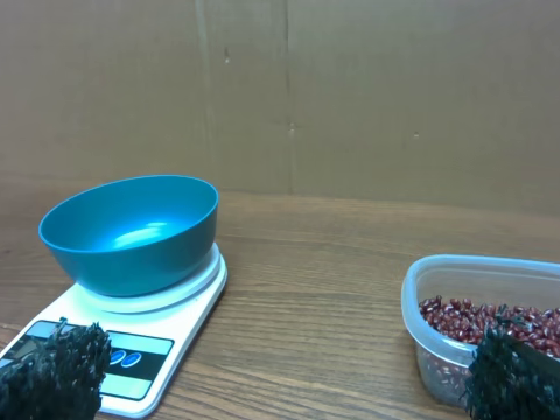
Lateral offset direction of the bowl at (133, 233) relative to the TCP: left or right?
Answer: Left.
What depth does the camera see the bowl at (133, 233) at?
Answer: 0.443 m.
